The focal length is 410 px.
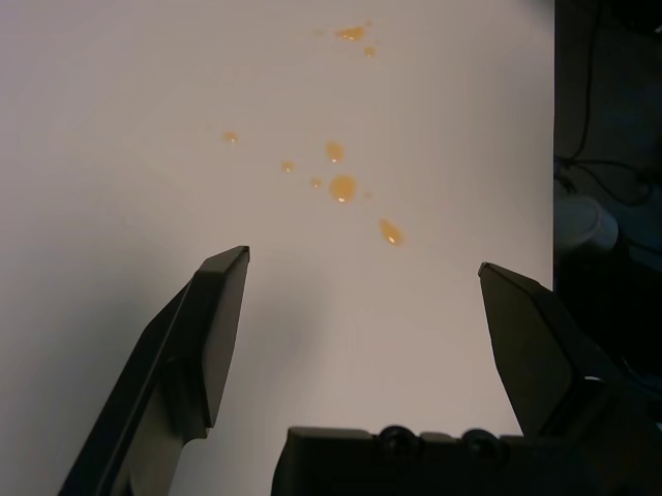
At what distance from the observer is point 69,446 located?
17.3 cm

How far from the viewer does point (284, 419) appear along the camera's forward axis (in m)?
0.202

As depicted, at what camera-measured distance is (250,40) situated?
267 millimetres

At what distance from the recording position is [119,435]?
0.204 feet

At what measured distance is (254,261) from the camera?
224 mm

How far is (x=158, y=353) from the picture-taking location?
77 millimetres
